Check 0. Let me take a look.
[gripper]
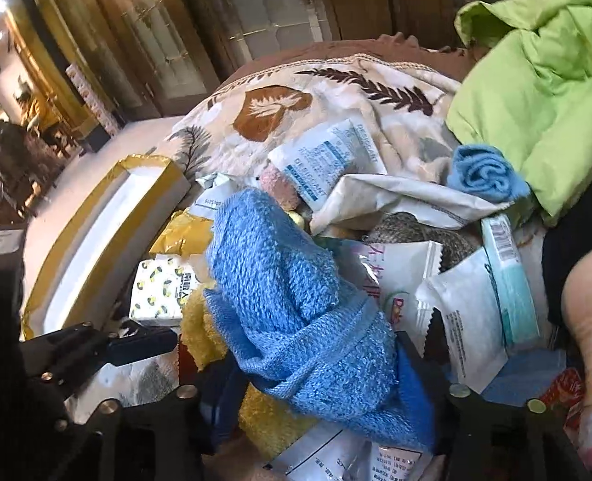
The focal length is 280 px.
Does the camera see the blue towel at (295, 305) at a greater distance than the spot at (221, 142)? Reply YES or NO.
NO.
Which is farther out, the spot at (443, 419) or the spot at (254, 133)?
Farther: the spot at (254, 133)
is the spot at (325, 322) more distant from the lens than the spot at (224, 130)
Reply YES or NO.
NO.
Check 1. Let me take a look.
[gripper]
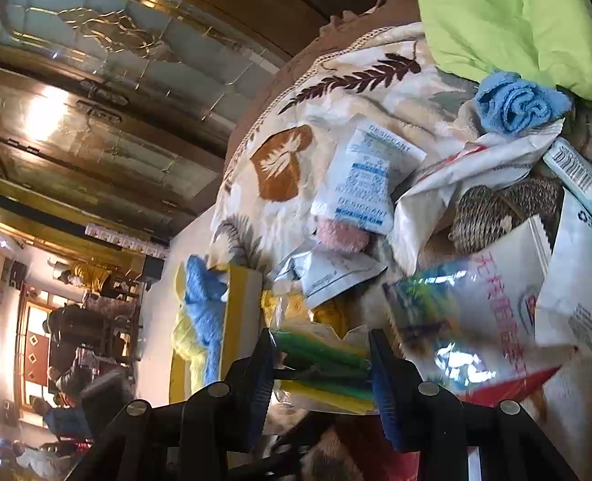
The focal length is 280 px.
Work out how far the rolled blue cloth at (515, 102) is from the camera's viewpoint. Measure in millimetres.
It's 94 millimetres away.
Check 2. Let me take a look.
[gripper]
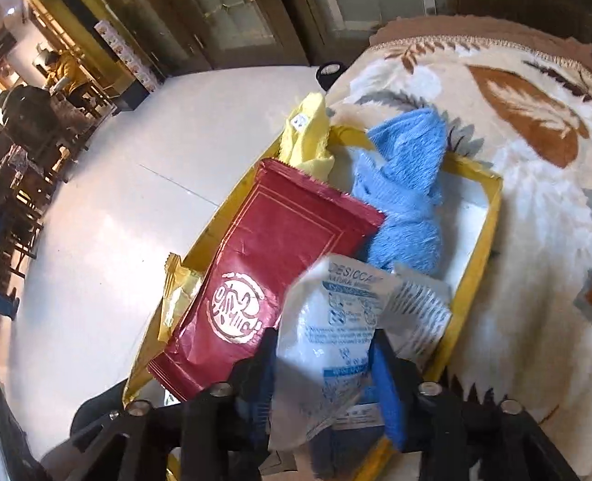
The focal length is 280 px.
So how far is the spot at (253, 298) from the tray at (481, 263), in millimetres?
The distance is about 125 millimetres.
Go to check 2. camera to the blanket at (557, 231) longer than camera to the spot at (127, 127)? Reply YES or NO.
NO.
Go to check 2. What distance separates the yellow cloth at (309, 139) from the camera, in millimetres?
203 millimetres, roughly.
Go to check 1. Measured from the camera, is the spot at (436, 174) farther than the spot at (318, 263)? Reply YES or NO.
NO.
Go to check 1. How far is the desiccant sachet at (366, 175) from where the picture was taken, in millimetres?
The desiccant sachet at (366, 175) sits about 195 millimetres away.
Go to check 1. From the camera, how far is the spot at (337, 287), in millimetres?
196 millimetres, roughly.
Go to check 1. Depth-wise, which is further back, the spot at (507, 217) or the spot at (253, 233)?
Probably the spot at (253, 233).
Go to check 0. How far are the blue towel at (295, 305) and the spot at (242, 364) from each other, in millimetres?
I get 29 millimetres.
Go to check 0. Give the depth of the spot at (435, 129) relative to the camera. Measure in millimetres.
Roughly 266 millimetres from the viewpoint.
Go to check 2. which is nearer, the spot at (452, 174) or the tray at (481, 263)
Closer: the tray at (481, 263)
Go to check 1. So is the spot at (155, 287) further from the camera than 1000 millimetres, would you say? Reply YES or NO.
YES.
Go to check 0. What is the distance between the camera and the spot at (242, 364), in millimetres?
Approximately 92 millimetres.
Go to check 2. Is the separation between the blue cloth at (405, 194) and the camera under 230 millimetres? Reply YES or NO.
YES.
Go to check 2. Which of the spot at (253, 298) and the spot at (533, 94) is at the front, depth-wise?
Pretty sure it's the spot at (253, 298).
